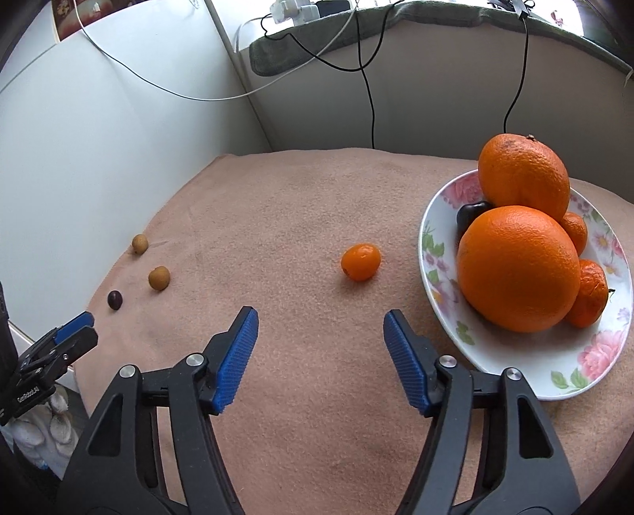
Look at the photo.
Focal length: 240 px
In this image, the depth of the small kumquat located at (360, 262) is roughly 0.16 m.
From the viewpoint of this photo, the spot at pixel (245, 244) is 0.24 m away.
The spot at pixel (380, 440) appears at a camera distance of 0.10 m.
